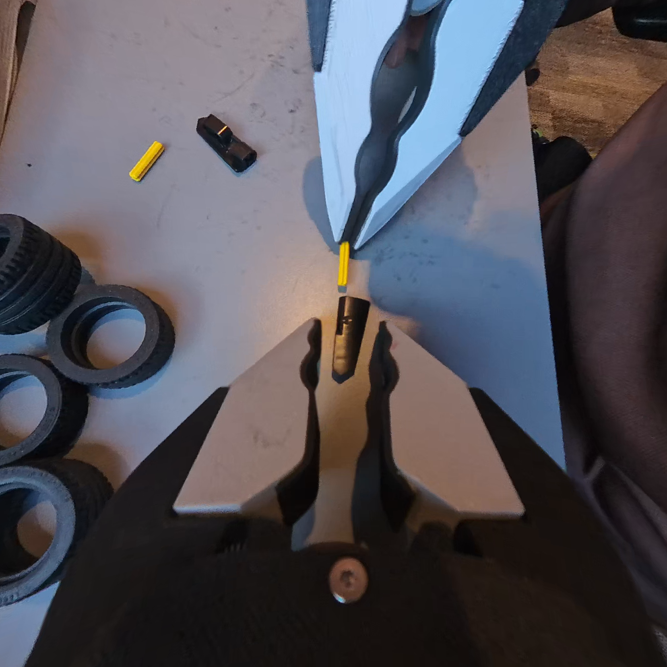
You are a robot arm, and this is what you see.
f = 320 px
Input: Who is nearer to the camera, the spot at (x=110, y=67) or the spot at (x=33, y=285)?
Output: the spot at (x=33, y=285)
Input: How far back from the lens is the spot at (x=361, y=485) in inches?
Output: approximately 5.4 inches
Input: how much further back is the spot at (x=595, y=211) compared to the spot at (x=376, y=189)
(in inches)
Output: approximately 1.2 inches
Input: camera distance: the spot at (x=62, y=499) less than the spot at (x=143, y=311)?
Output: yes
